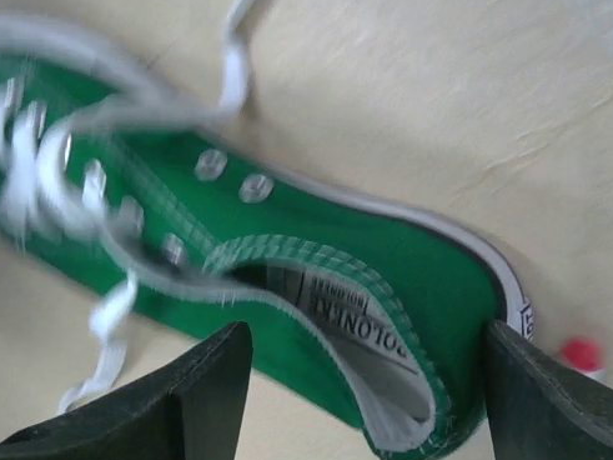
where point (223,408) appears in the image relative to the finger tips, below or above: Below.
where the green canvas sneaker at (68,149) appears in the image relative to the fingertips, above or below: Above.
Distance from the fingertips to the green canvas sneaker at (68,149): 0.113 m.
